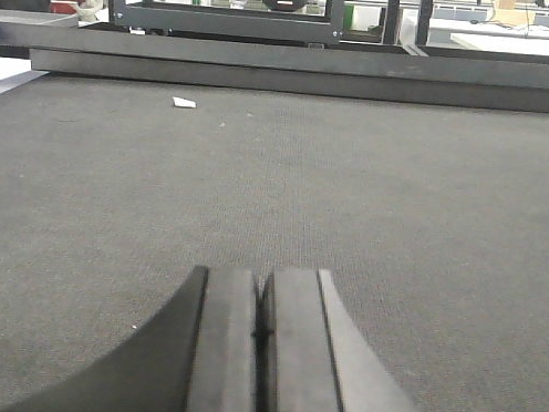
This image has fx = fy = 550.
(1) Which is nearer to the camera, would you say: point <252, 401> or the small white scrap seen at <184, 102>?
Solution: Point <252, 401>
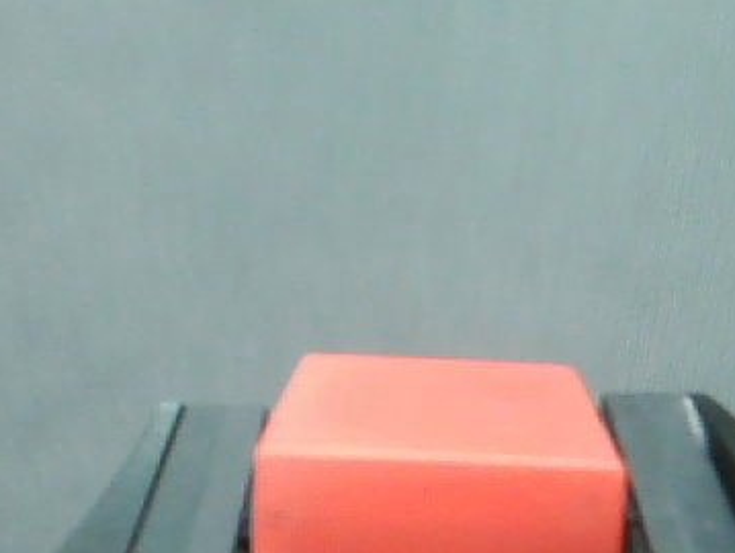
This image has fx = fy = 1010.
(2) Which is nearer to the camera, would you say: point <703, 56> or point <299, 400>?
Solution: Point <299, 400>
